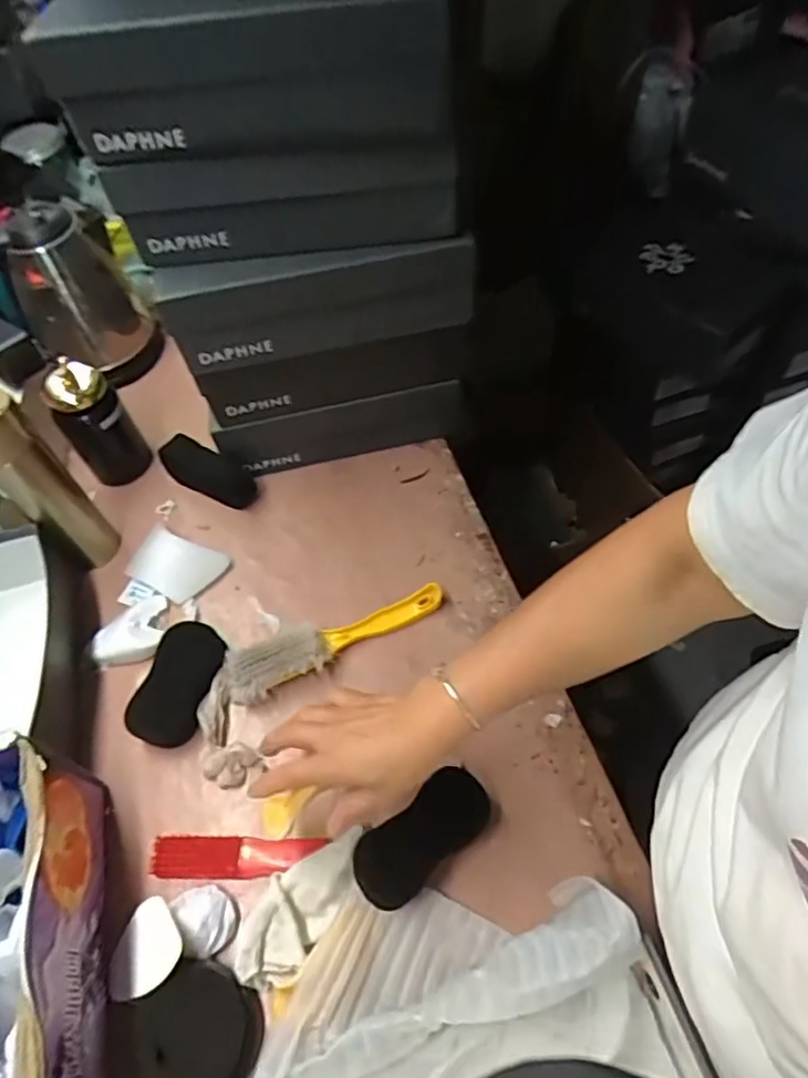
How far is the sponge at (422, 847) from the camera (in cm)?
58.0
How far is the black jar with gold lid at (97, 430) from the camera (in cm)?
78.0
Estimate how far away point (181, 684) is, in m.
0.654
